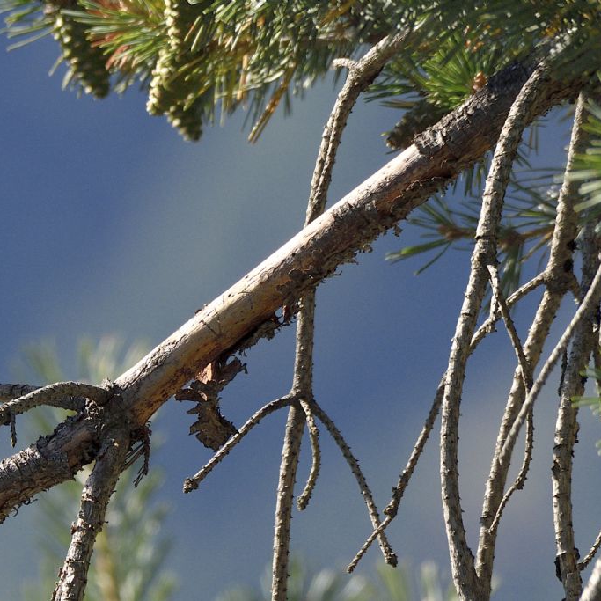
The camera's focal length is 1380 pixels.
Prompt: Estimate the distance that separates the tree branch at column 533, row 350 and the bare twig at column 308, row 306.
Response: 6.3 inches

Prompt: Quick one: depth of the point at column 242, row 10?
Response: 37.3 inches

Prompt: What's the depth of the bare twig at column 308, row 306 in this frame?
Response: 38.3 inches

Prompt: The tree branch at column 533, row 350: less than 80 inches from camera?
Response: Yes

Prompt: please estimate depth for the point at column 512, row 7
Response: 34.1 inches

